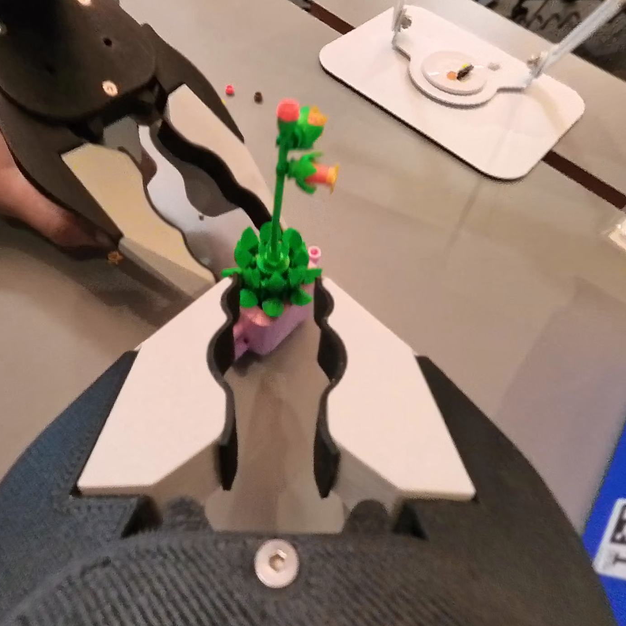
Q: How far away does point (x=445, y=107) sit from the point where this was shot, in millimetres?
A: 349 mm
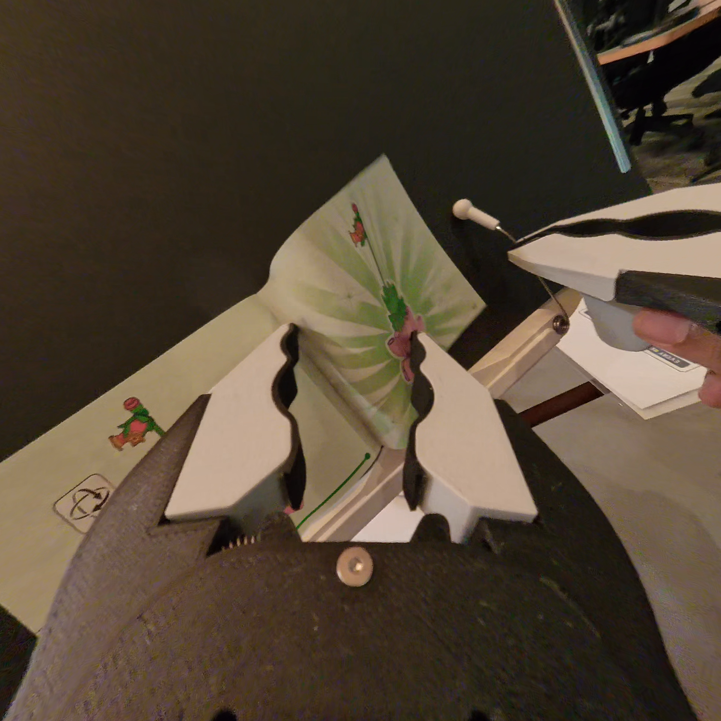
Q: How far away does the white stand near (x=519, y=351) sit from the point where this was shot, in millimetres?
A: 172 mm
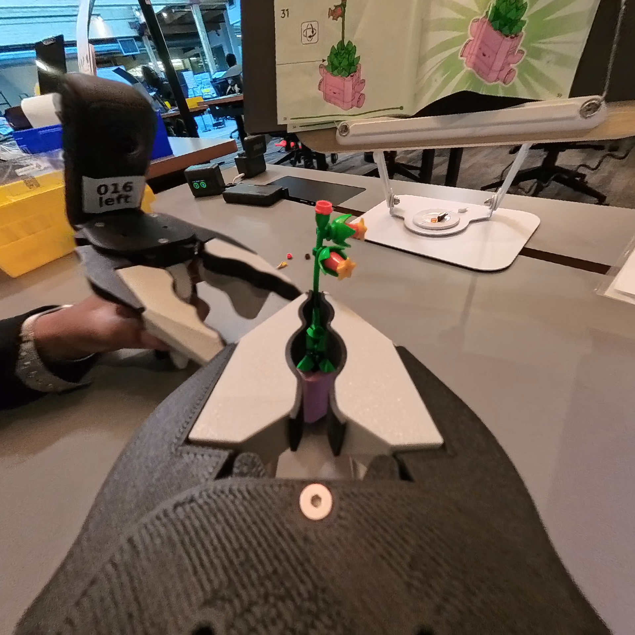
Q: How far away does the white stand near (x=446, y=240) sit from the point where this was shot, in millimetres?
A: 347 mm
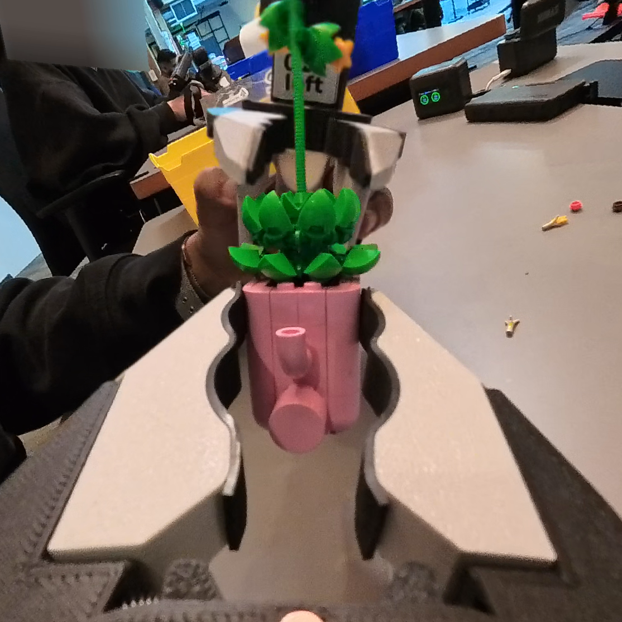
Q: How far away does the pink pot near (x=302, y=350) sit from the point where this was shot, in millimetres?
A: 120 mm
